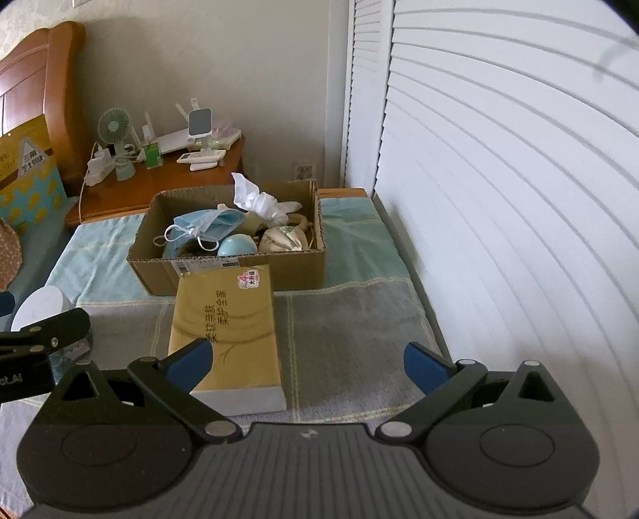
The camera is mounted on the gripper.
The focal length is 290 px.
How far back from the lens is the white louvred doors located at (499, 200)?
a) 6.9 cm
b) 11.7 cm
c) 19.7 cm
c
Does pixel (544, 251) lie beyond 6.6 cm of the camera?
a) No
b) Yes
b
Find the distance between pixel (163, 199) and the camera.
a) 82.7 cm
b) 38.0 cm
b
